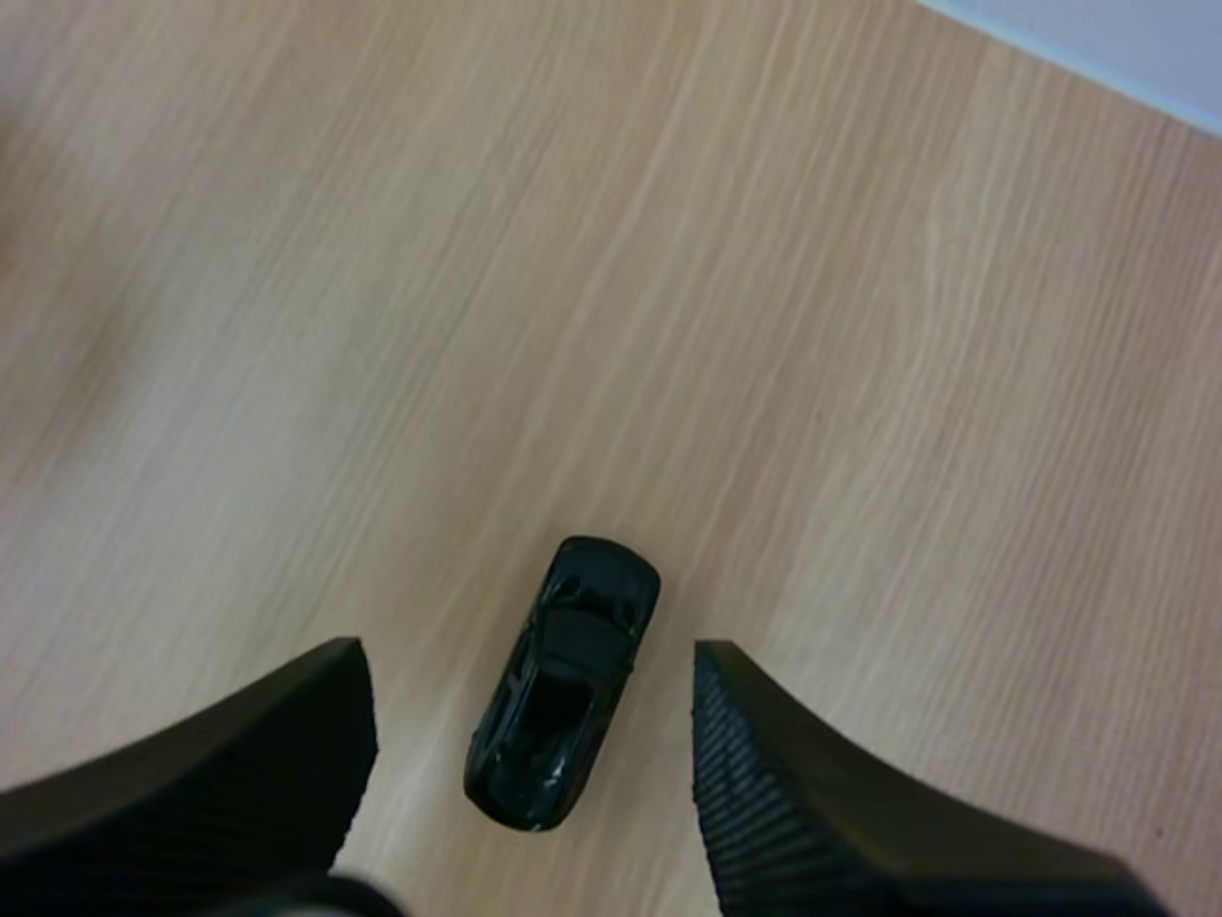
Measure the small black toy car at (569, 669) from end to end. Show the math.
Physical span ≈ 6.7 cm
Opposite edges: (501, 822), (624, 549)
Span in the image = √((624 - 501)² + (822 - 549)²) = 299 px
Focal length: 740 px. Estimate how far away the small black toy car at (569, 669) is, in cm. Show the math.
Depth = focal length · physical span / span in the image = 740 · 6.7 / 299 = 16.6 cm
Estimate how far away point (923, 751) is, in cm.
19.0
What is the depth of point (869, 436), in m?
0.199
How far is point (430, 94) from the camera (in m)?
0.202
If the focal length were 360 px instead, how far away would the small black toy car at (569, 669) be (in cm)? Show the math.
Depth = focal length · physical span / span in the image = 360 · 6.7 / 299 = 8.1 cm
